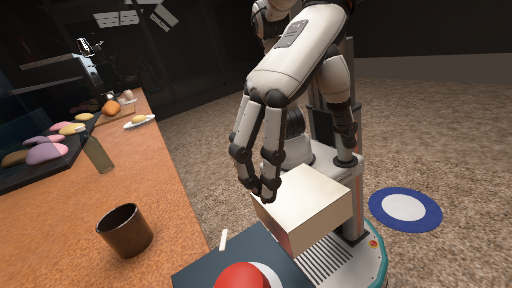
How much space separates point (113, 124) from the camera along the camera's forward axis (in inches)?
72.02

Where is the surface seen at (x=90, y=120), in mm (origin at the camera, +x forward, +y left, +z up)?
(2097, 1594, 226)

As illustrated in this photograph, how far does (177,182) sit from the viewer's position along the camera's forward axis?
0.754 m

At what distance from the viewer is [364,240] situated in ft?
3.758

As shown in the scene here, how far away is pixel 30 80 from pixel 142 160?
2382 millimetres

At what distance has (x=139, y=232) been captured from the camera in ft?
1.642

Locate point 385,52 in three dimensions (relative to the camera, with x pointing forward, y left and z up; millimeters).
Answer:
(5462, -3248, 2295)

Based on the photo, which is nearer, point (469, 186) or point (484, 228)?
point (484, 228)

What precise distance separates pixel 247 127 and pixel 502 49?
574.1 cm

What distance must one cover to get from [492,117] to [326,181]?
3034 mm

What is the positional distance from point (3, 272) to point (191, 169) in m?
2.270

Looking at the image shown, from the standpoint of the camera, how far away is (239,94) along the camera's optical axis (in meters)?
5.834

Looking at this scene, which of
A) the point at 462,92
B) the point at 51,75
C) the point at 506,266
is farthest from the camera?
the point at 462,92

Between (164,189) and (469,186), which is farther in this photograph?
(469,186)

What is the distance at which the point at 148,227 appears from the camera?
0.534m

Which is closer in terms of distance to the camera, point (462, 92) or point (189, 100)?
point (462, 92)

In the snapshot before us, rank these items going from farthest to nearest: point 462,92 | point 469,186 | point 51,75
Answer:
point 462,92 → point 51,75 → point 469,186

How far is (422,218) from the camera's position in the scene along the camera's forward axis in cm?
144.3

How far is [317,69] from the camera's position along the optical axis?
0.780 ft

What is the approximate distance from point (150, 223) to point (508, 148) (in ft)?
8.829

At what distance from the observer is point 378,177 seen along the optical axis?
6.191 feet

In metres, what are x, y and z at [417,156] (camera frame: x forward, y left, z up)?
(2.000, -1.483, -0.115)

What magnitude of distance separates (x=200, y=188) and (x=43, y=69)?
6.859 feet
